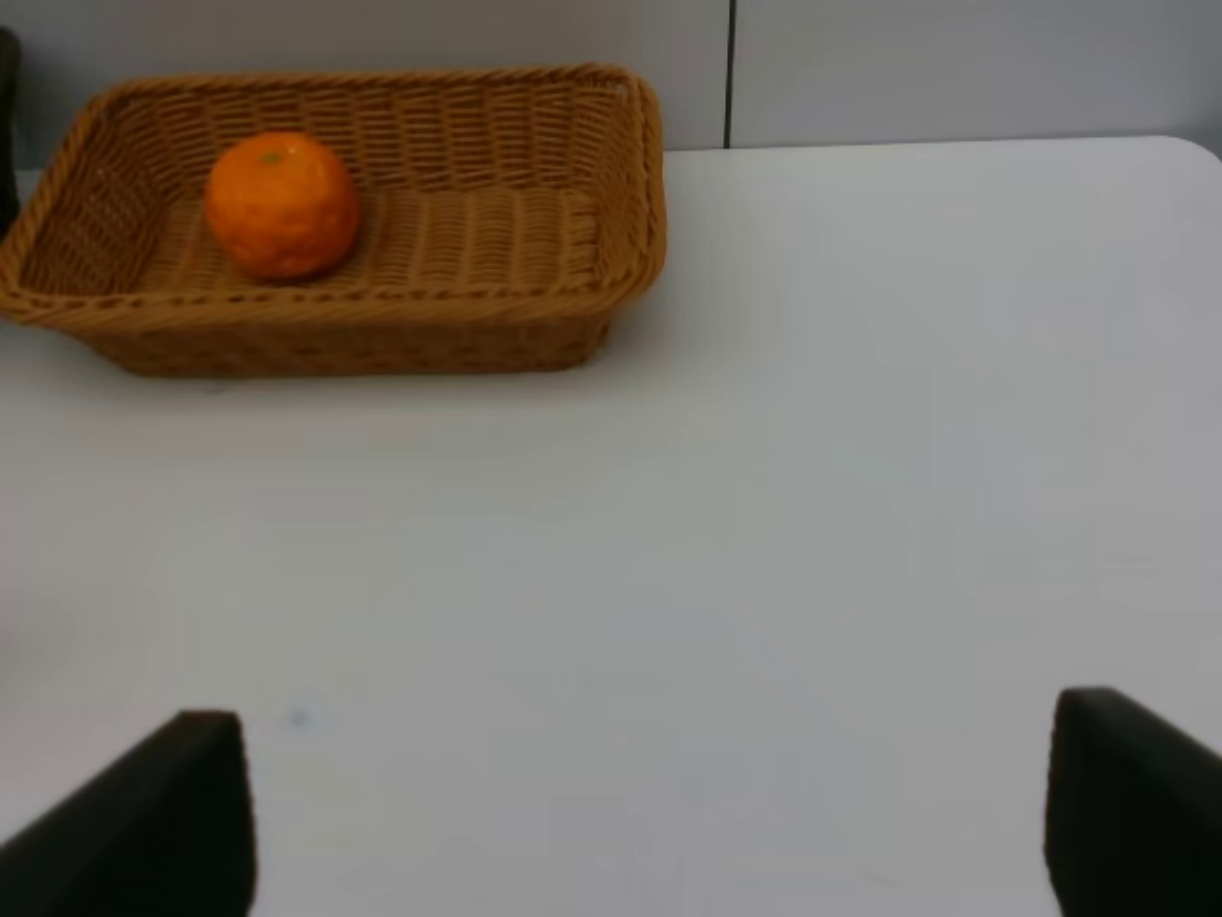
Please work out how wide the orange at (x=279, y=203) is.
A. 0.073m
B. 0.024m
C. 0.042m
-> A.
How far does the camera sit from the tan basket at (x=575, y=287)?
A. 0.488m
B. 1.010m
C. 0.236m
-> A.
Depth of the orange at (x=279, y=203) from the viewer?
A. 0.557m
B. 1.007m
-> A.
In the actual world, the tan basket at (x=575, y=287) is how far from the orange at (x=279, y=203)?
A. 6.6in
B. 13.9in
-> A.
